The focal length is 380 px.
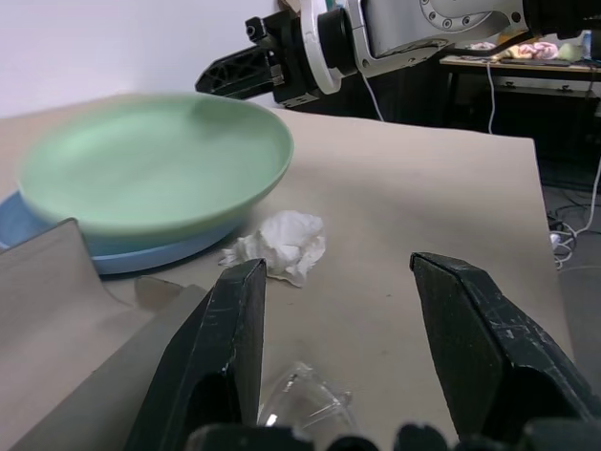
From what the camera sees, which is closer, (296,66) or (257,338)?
(257,338)

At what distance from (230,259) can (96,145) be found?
155mm

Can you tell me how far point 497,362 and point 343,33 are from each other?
24.8 cm

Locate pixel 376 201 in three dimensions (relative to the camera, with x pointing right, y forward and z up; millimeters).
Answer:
(73, 360, 23)

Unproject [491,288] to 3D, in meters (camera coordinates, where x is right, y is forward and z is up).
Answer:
(0.038, 0.074, -0.012)

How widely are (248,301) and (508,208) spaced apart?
35.3 cm

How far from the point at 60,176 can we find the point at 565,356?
1.038ft

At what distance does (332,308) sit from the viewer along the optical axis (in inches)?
9.14

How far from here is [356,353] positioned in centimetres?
19.8

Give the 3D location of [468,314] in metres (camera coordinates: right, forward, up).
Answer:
(0.032, 0.070, -0.017)

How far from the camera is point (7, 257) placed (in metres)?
0.181

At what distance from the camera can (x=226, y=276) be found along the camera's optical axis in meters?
0.084

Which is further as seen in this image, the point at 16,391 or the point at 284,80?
the point at 284,80

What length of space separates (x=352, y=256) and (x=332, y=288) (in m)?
0.039

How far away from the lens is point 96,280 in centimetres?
22.2

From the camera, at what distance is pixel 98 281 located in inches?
8.79

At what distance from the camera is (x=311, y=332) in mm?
213

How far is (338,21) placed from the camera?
253mm

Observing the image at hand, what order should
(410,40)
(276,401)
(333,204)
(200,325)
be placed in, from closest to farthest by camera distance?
(200,325) → (276,401) → (410,40) → (333,204)

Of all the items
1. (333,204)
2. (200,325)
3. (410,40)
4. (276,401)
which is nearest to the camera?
(200,325)

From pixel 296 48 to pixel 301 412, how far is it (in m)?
0.231

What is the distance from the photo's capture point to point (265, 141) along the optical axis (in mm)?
308

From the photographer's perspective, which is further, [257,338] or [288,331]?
[288,331]
